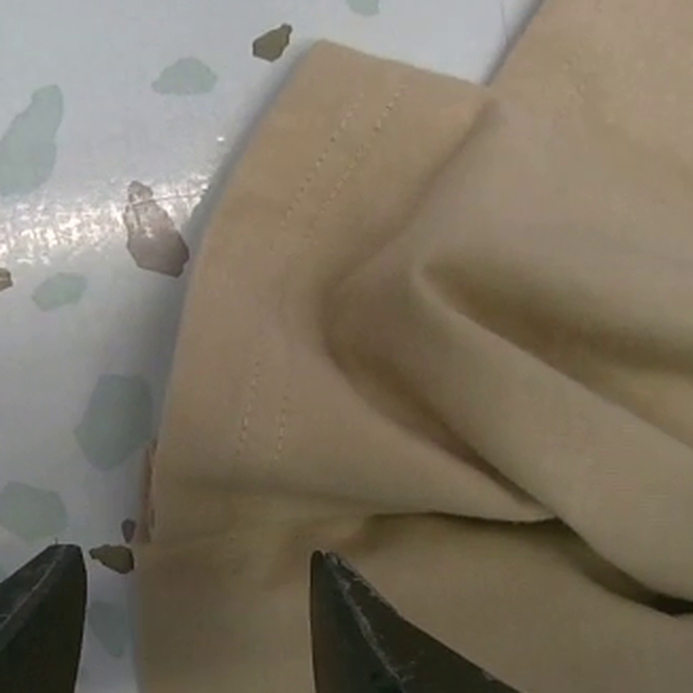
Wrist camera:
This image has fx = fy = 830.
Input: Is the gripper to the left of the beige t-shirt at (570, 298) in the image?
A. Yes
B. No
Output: A
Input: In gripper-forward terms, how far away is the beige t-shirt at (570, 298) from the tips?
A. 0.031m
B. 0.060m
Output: B
